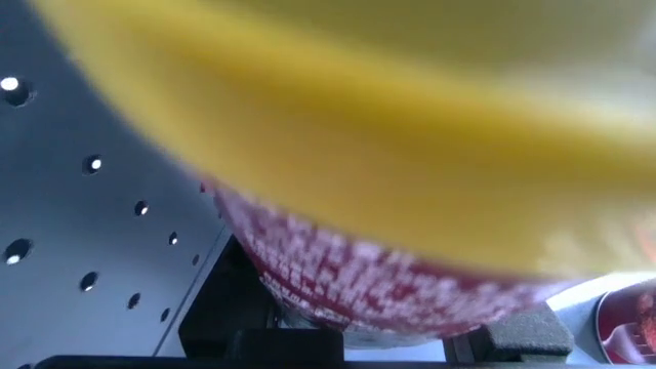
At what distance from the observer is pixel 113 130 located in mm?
88

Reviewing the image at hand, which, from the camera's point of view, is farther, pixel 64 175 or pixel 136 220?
pixel 136 220

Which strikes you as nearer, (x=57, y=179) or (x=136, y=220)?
(x=57, y=179)

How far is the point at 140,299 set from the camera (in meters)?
0.119

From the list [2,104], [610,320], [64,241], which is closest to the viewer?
[2,104]

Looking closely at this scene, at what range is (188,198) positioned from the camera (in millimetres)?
131

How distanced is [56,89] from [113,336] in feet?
0.270

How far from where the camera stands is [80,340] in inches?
3.81

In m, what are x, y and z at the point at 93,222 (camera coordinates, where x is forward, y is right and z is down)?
(0.090, -0.064, 0.010)

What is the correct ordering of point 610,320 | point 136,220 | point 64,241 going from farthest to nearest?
point 610,320 → point 136,220 → point 64,241

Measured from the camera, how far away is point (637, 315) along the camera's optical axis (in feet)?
0.600

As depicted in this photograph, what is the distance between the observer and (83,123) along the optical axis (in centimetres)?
7.9

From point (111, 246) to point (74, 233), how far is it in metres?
0.015

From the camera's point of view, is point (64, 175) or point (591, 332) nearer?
point (64, 175)

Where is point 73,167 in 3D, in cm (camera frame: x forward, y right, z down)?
(8.0, -6.1, -0.4)

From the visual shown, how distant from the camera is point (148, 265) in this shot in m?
0.118

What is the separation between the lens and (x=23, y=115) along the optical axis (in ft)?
0.216

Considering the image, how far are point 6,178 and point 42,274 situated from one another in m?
0.026

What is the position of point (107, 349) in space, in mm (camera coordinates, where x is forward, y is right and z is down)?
(109, -73, 54)

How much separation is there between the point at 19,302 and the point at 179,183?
5.7 centimetres

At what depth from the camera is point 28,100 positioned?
6.6 centimetres

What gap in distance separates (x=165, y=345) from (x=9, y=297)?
8.4cm

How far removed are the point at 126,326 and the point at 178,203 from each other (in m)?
0.046
